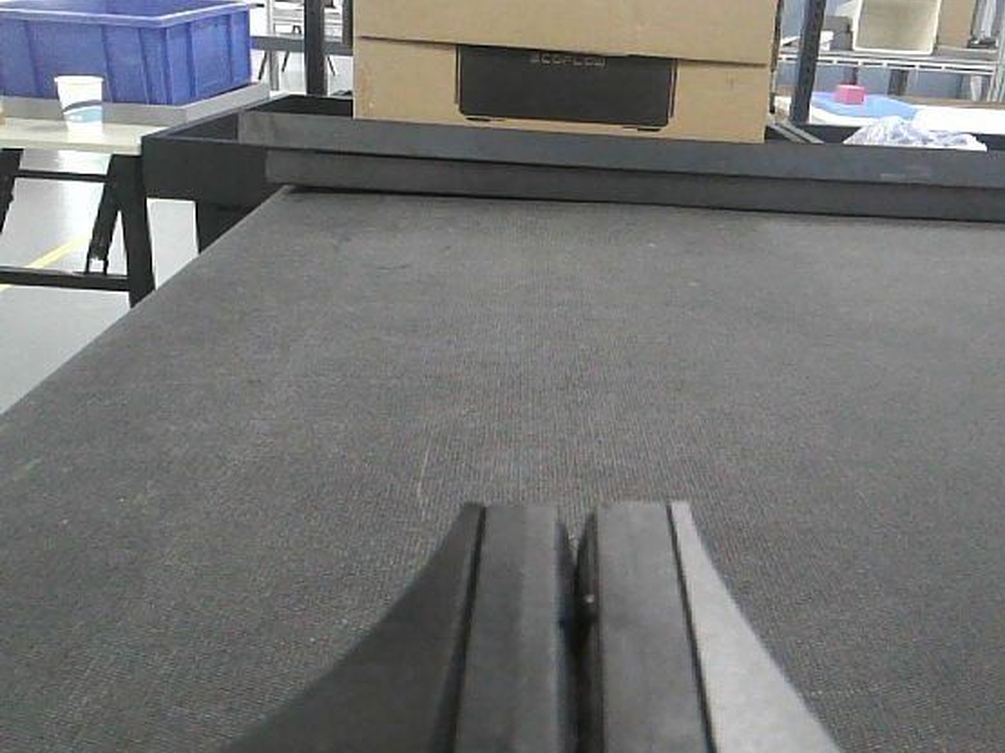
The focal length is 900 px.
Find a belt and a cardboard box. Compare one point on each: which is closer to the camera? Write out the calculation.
Belt: at (725, 328), depth ~ 64.0 cm
Cardboard box: at (564, 31), depth ~ 94.4 cm
Comparison: 64.0 < 94.4
Closer: belt
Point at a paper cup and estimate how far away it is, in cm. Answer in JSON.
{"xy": [78, 96], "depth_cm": 136.4}
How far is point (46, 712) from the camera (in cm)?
28.2
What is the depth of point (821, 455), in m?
0.471
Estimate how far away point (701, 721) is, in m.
0.077
